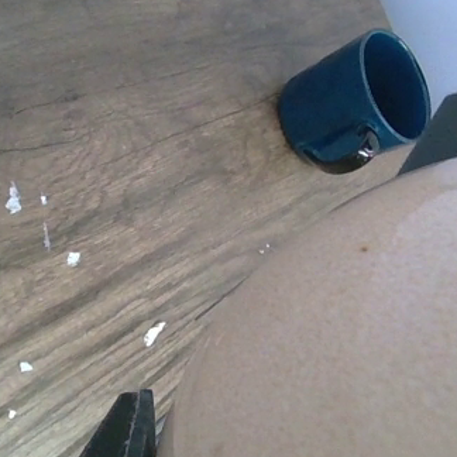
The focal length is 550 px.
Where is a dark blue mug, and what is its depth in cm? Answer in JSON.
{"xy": [358, 105], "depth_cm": 38.8}
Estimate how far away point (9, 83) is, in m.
0.307
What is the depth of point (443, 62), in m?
0.640
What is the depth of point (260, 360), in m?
0.069
